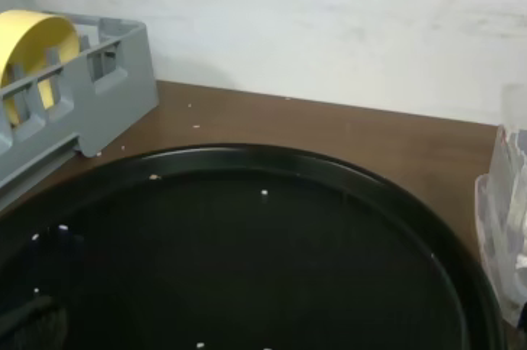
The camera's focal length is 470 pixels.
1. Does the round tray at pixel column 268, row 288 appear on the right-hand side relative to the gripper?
No.
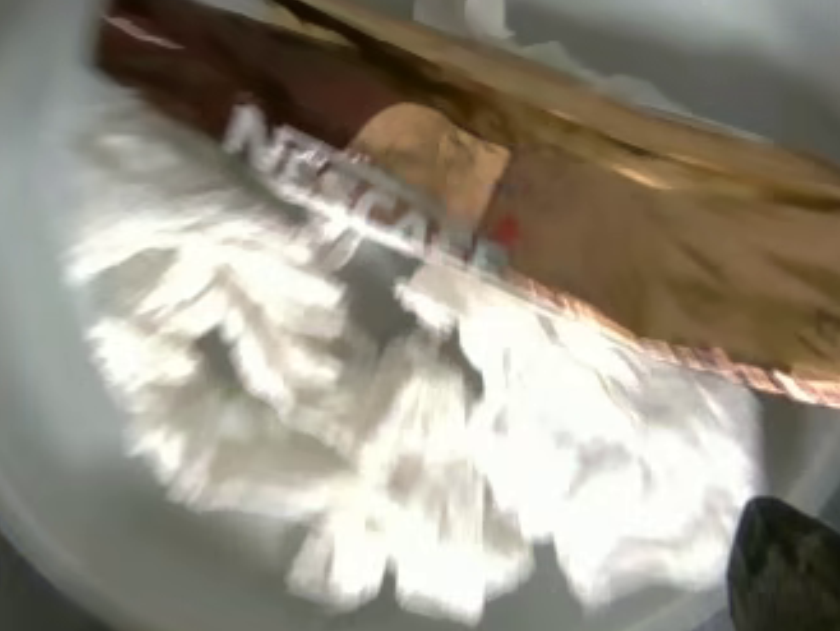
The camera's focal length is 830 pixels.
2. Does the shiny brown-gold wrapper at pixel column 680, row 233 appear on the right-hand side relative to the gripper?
Yes.
